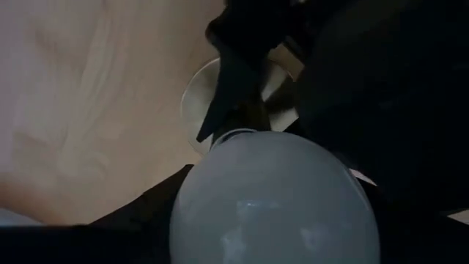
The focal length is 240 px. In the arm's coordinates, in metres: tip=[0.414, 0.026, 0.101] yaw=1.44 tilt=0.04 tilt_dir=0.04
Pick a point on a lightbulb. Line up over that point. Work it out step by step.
Lightbulb: pixel (274, 202)
Going straight down, the gripper lands at: (258, 175)
Error right in the image ≈ 0.001 m
Error up in the image ≈ 0.016 m (as if seen from straight overhead; perspective puts the point's pixel below the landing spot)
Image right, in the arm's axes = (cos(yaw), sin(yaw)) = (cos(1.44), sin(1.44)) = (0.130, 0.991)
Image up, in the arm's axes = (-sin(yaw), cos(yaw)) = (-0.991, 0.130)
Move = error right × image right + error up × image up = 0.001 × (0.130, 0.991) + 0.016 × (-0.991, 0.130) = (-0.016, 0.003) m
Goal = tip + move = (0.414, 0.026) + (-0.016, 0.003) = (0.398, 0.029) m
Length of the move = √((-0.016)² + 0.003²) = 0.016 m
Already lined up (within 0.02 m)? 0.016 < 0.02, so yes
